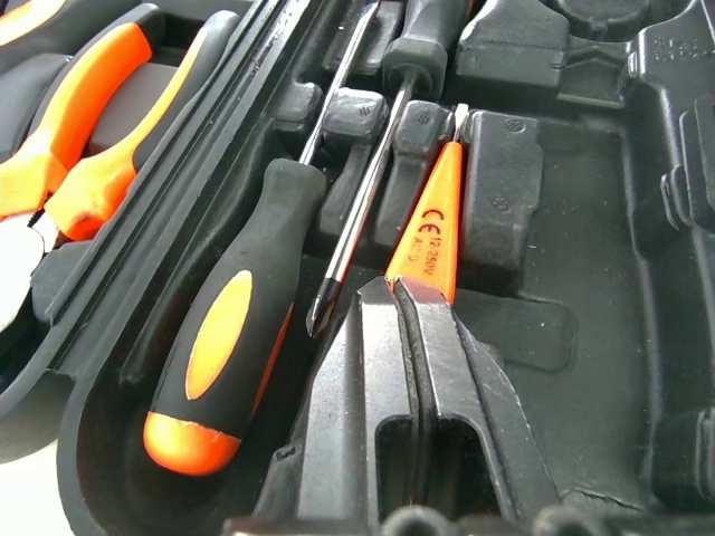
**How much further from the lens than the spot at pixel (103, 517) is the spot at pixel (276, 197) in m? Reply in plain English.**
The additional distance from the camera to the spot at pixel (276, 197), beyond the spot at pixel (103, 517), is 0.039 m.

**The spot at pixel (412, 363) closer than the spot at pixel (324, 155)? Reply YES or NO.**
YES

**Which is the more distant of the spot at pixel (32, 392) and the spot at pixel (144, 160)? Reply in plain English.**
Of the spot at pixel (32, 392) and the spot at pixel (144, 160), the more distant from the viewpoint is the spot at pixel (144, 160).

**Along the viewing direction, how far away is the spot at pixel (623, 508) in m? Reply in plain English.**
Along the camera's viewing axis, the spot at pixel (623, 508) is 0.096 m out.

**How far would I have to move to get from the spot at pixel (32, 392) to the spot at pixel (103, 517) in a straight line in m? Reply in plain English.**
Going straight from the spot at pixel (32, 392) to the spot at pixel (103, 517) covers 0.033 m.

